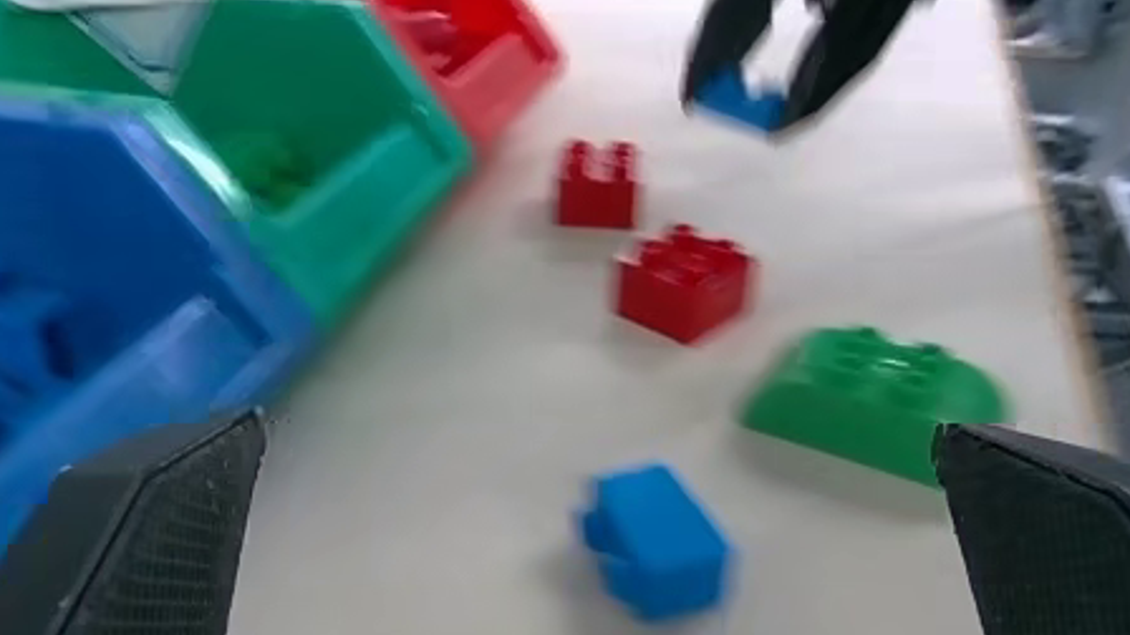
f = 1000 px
| farther of the green block at column 848, row 394 and the small square red four-stud brick at column 596, row 187 | the small square red four-stud brick |
| the small square red four-stud brick at column 596, row 187 width, estimated | 3 centimeters |
